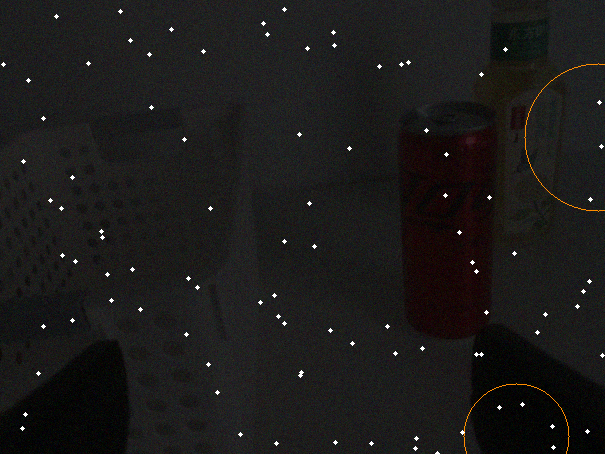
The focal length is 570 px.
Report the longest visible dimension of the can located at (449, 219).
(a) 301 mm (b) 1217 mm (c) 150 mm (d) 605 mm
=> (c) 150 mm
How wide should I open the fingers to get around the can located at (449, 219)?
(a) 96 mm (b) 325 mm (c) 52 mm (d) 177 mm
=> (c) 52 mm
